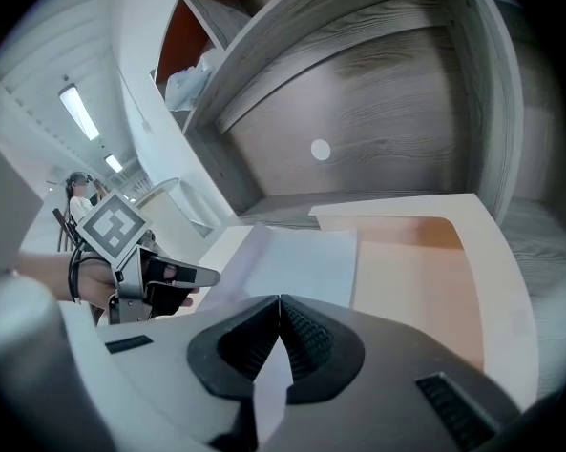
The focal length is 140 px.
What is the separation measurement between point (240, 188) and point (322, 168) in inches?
11.92

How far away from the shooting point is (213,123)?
39.2 cm

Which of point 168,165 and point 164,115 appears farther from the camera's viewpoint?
point 168,165

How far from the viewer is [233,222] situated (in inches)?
19.33

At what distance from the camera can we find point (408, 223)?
0.16m

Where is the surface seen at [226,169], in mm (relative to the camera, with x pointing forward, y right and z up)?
(456, -193, 196)

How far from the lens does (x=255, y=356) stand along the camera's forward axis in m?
0.07

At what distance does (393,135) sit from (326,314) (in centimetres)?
29.7

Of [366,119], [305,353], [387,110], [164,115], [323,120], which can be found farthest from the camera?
[164,115]

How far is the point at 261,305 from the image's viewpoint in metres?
0.09

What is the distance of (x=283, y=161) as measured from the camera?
1.269ft

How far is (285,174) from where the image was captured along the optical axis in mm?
418

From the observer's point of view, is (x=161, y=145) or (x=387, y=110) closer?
(x=387, y=110)

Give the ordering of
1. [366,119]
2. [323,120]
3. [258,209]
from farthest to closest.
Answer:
[258,209], [323,120], [366,119]

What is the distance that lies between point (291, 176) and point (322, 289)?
32.5 cm

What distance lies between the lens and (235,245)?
0.34m

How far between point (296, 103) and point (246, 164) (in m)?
0.28

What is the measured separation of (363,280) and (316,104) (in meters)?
0.32

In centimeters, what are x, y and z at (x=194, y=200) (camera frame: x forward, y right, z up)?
(136.2, -93.7, 26.8)

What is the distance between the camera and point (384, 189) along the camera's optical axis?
0.884ft

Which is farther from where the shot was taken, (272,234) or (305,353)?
(272,234)

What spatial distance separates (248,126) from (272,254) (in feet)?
1.18

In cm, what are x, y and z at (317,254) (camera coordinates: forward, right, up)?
(22.8, 5.6, -4.6)
